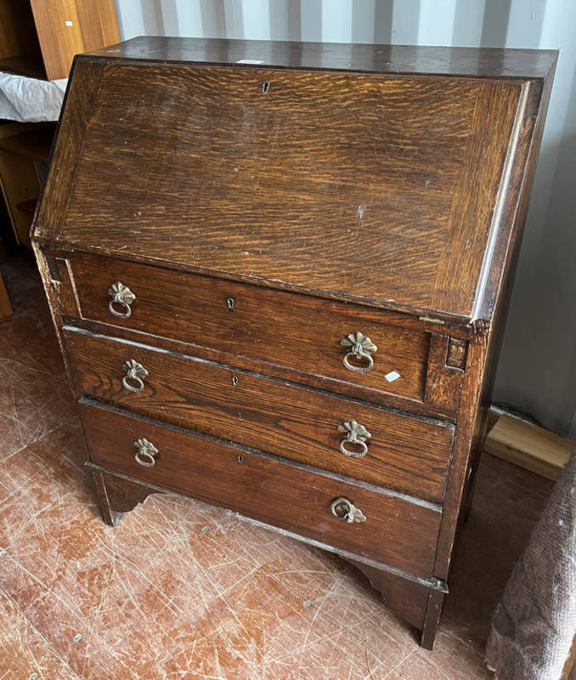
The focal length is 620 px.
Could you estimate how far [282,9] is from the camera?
1868 millimetres

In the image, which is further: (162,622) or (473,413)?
(162,622)

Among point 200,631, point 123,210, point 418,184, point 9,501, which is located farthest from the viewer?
point 9,501

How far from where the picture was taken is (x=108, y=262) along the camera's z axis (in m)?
1.27

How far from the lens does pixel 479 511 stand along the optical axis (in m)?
1.84

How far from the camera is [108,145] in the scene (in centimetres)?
128

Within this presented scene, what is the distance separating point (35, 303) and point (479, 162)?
2447mm

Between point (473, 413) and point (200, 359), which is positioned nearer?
point (473, 413)

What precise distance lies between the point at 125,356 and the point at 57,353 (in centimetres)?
133

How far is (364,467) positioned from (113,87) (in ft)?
3.08

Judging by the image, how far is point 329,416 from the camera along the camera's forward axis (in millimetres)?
1233

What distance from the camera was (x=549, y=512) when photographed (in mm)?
1185

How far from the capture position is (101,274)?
1.30 metres

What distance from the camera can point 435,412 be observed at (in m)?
1.12

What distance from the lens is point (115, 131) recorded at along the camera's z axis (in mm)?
1275

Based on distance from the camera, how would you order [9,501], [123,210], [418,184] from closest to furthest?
[418,184], [123,210], [9,501]

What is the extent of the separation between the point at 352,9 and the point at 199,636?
171 cm

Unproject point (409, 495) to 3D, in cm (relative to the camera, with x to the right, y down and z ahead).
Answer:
(25, 31, 125)

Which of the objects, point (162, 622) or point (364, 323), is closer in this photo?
point (364, 323)

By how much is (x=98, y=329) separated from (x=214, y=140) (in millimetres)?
503

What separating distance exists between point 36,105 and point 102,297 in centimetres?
119

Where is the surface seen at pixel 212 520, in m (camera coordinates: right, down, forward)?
(-0.22, 0.53, 1.83)

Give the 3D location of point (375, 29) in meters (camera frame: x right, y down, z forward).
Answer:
(0.25, -0.87, 1.74)
